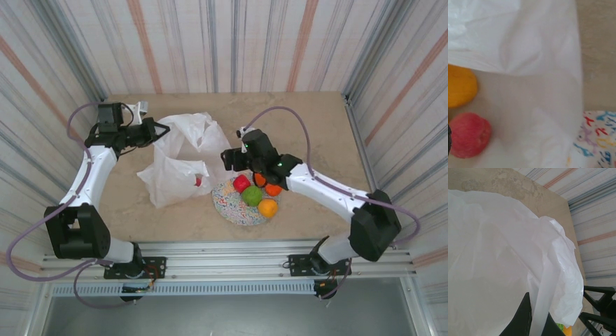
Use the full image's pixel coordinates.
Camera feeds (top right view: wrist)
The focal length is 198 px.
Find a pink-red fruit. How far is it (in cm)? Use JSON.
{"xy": [469, 134], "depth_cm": 25.4}
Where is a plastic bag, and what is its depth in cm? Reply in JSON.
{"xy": [502, 25], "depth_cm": 13.5}
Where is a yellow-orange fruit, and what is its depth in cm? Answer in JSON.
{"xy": [452, 83], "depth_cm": 28.8}
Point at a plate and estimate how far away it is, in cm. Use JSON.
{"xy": [612, 132], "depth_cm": 23.8}
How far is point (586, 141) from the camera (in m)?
0.244
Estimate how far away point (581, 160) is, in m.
0.197
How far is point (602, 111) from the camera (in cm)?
24.4
